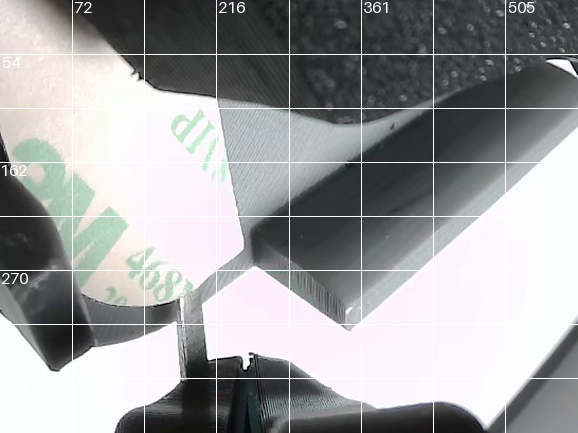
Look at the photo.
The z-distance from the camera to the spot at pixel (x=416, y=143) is 13.6 cm.
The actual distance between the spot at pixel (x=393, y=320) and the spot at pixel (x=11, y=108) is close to 25.6 cm.
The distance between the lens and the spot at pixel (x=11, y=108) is 7.5 cm.
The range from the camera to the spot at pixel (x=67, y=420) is 18.8 cm.
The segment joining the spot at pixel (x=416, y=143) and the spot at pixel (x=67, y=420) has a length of 12.3 cm.
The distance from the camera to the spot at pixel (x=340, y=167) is 13.0 cm.
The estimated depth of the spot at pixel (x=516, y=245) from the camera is 39.2 cm.
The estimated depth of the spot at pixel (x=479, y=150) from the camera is 13.5 cm.
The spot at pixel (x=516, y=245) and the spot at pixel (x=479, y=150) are 27.3 cm apart.
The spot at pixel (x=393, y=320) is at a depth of 31.3 cm.
